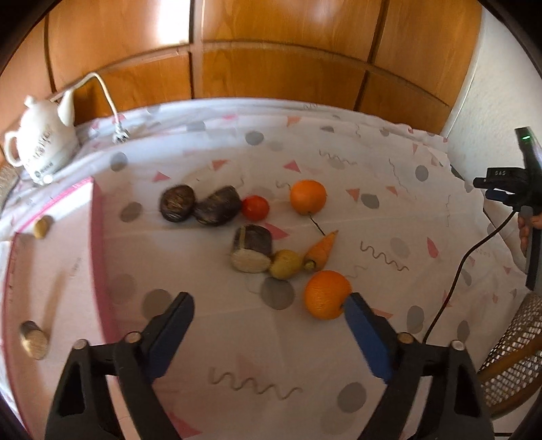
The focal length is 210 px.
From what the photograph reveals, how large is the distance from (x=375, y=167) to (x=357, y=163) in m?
0.034

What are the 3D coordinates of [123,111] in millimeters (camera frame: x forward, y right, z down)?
(325, -336, -287)

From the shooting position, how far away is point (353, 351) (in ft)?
0.478

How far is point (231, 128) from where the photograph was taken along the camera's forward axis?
302 millimetres

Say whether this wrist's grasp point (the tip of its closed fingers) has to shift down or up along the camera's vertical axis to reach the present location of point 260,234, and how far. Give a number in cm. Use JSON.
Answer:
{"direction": "up", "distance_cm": 3.6}

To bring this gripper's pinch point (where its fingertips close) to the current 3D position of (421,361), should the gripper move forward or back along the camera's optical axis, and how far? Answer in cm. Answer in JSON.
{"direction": "back", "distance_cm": 8.1}

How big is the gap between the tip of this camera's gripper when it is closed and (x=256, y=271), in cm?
5.2

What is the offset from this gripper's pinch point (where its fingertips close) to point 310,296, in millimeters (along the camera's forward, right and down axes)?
(22, 32, 12)

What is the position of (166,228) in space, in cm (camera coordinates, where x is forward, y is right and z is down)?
(19.8, -10.7, -0.8)

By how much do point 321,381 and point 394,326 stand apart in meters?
0.087

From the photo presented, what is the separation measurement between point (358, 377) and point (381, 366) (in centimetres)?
10.1

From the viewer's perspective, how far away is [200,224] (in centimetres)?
20.7

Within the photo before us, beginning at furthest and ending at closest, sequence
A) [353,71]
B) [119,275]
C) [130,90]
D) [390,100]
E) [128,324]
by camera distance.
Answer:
[390,100]
[353,71]
[130,90]
[119,275]
[128,324]

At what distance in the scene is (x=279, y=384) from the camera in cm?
12.7

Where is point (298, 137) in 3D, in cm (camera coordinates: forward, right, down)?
(32.8, 5.1, -17.0)

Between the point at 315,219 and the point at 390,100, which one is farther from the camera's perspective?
the point at 390,100

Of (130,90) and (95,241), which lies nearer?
(95,241)

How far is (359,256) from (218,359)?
0.171 meters

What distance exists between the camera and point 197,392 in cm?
11.6

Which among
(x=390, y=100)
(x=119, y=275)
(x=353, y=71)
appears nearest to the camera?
(x=119, y=275)

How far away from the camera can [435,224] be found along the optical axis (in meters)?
0.261

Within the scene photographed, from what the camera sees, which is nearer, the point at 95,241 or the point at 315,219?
the point at 95,241

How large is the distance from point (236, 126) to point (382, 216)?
0.262 meters

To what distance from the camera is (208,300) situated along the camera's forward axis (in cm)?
16.3

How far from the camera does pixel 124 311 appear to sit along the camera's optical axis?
141 millimetres

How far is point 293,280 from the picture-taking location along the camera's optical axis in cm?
18.4

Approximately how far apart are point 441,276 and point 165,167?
1.335 ft
